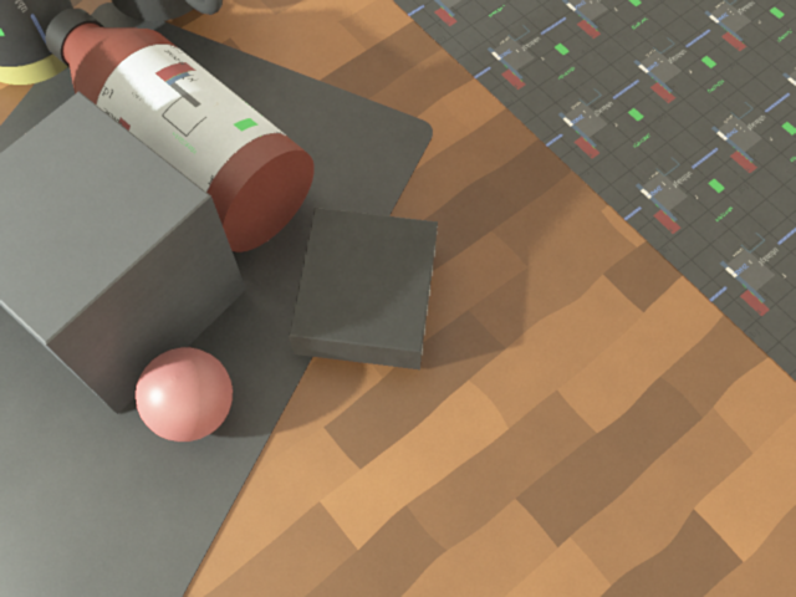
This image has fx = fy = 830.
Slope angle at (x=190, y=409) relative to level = 43 degrees
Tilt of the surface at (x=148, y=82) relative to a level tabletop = 6 degrees
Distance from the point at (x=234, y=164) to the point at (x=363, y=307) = 9 cm
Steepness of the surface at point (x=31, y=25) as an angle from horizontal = 90 degrees
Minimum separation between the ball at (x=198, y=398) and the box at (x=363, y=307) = 3 cm
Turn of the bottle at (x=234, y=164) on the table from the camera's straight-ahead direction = 48 degrees
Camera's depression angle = 65 degrees
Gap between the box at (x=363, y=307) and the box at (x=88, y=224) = 3 cm
